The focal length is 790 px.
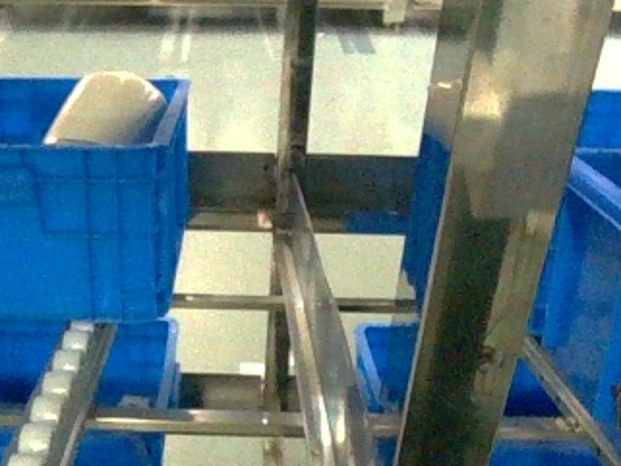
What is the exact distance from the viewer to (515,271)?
0.270 meters

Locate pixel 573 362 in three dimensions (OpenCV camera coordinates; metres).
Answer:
(0.198, 0.098, 0.616)

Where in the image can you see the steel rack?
[503, 225]

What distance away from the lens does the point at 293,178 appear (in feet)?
3.367

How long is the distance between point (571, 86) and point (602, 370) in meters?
0.382

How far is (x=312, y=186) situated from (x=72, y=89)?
35.0 centimetres

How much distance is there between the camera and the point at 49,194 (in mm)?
630

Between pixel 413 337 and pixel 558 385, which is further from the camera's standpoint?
pixel 558 385

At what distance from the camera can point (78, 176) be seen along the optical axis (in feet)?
2.059

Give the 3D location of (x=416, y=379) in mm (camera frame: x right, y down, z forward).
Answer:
(38, 54, 293)

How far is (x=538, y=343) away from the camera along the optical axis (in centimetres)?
68.1

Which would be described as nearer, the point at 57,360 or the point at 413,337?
the point at 413,337

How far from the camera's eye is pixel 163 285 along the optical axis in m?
0.702

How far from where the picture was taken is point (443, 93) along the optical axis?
0.834 ft

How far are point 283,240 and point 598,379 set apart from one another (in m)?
0.483

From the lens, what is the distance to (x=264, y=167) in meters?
1.073

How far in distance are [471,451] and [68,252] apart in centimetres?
43.9

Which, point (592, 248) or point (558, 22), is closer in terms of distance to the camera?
point (558, 22)
